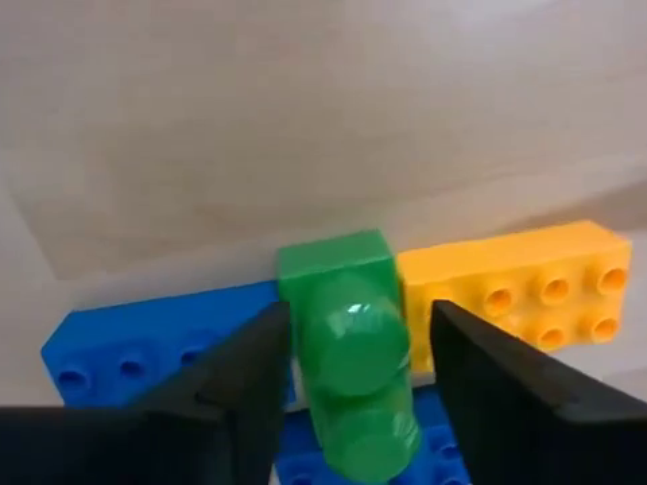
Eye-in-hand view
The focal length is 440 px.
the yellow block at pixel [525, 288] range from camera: 0.116 meters
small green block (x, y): [349, 353]
